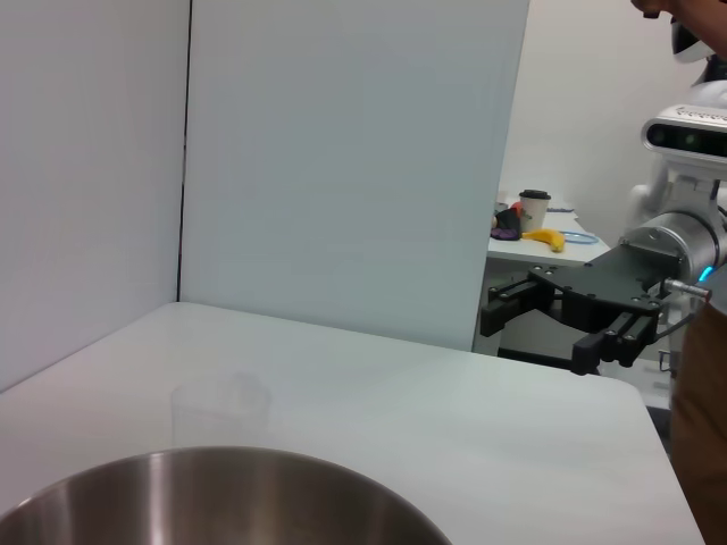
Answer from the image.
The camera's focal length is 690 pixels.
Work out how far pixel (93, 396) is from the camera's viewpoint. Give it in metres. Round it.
Around 0.64 m.

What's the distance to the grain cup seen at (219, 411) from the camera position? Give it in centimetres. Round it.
Maybe 57 cm.

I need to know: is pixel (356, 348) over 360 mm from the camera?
Yes.

